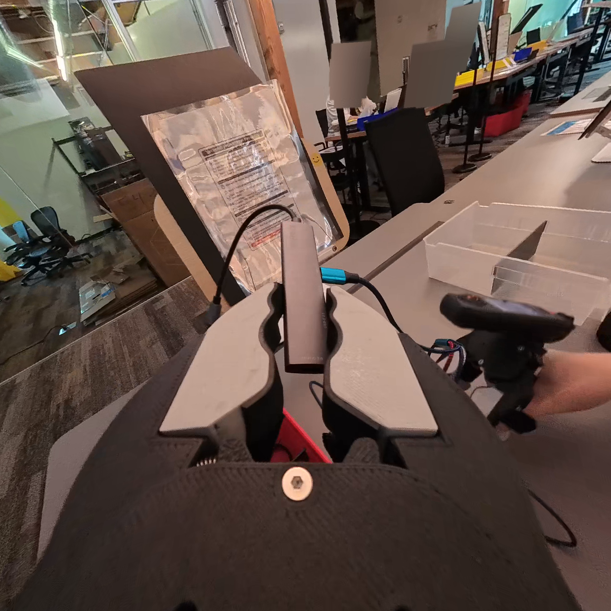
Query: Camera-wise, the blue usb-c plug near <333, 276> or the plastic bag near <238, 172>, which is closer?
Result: The blue usb-c plug
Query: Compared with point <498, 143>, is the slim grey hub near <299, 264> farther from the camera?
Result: Nope
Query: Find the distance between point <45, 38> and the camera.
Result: 3.61 m
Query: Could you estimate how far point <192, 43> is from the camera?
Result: 3.16 m
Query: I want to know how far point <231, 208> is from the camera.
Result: 0.45 m
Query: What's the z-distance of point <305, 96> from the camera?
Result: 4.61 m
